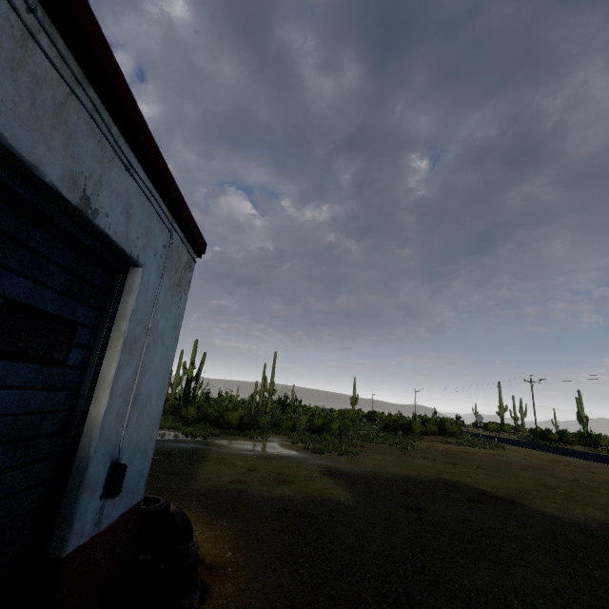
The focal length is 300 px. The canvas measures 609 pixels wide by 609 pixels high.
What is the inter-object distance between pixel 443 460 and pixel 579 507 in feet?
27.6

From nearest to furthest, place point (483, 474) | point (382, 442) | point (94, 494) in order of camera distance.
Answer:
point (94, 494), point (483, 474), point (382, 442)

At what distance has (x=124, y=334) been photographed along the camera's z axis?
110 inches

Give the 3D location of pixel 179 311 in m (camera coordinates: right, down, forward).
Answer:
(-1.68, 0.10, 4.09)

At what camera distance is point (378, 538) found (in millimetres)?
5812

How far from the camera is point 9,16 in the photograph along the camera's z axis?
146cm

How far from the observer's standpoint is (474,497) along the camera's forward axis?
968 centimetres

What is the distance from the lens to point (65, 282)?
222 cm

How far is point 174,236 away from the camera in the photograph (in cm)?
365

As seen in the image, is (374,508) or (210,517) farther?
(374,508)

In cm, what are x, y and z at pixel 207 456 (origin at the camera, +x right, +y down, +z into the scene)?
(-391, 614, 1233)

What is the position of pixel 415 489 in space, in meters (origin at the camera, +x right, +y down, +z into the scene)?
(3.65, 6.10, 10.03)

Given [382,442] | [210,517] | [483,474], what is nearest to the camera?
[210,517]

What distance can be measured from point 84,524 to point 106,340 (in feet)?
4.95

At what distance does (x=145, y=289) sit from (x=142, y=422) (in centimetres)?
149

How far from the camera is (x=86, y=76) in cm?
197

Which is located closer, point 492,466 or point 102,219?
point 102,219

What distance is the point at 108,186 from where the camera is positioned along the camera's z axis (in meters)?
2.32

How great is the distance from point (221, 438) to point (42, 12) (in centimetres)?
2011

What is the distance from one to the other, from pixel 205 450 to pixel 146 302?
41.7 feet

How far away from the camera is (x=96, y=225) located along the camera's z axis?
2242 mm

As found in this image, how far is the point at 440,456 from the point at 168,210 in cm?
2125

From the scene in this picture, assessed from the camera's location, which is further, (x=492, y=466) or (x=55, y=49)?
(x=492, y=466)
